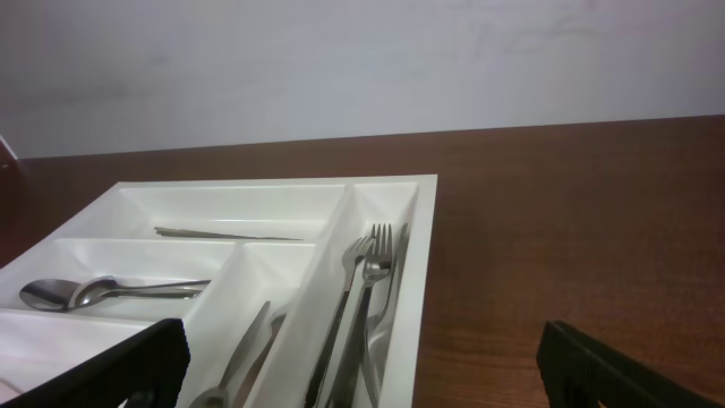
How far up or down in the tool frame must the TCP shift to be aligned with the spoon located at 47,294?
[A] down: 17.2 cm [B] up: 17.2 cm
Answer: [A] down: 17.2 cm
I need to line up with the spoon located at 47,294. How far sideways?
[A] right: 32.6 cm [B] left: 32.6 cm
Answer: [B] left: 32.6 cm
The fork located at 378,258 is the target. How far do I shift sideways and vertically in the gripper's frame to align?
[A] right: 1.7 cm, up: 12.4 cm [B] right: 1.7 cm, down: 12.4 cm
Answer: [B] right: 1.7 cm, down: 12.4 cm
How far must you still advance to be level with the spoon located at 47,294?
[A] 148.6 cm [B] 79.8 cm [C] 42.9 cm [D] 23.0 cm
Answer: [D] 23.0 cm
